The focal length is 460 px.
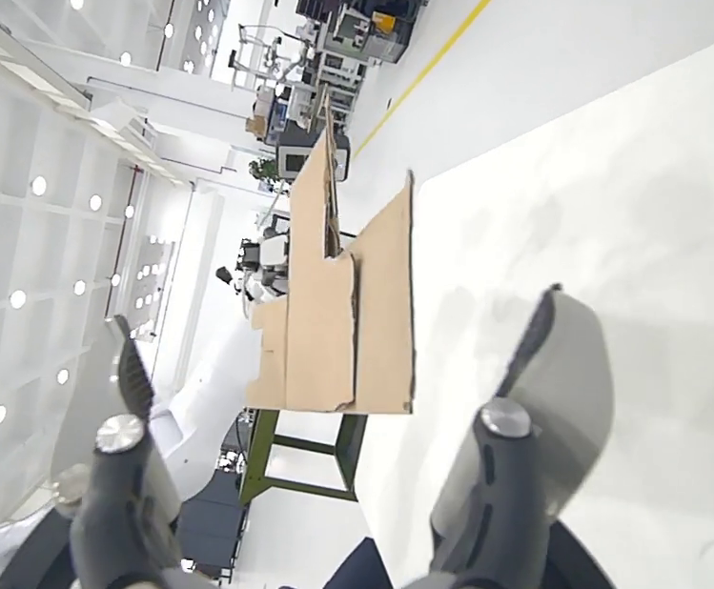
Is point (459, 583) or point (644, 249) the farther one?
point (644, 249)

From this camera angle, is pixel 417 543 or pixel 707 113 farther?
pixel 417 543

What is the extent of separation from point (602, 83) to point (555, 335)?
176.8cm

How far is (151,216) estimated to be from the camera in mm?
7401

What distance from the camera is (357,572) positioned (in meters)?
0.962

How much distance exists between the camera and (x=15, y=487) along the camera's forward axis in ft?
18.416

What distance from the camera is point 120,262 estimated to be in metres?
7.398

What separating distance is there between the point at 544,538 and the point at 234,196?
7.512 metres

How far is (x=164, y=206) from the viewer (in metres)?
7.404

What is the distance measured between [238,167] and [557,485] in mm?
7577

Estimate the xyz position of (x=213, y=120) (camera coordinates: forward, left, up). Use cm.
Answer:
(607.9, 201.3, 240.9)

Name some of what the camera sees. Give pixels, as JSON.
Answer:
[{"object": "carton", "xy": [383, 308]}]

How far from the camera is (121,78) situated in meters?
5.688

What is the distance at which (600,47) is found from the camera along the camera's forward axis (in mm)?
1581

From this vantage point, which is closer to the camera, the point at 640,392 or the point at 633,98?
the point at 640,392

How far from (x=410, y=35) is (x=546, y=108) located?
3145 mm

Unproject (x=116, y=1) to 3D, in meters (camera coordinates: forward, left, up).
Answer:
(6.037, 3.417, 4.175)

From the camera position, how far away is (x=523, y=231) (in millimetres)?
482
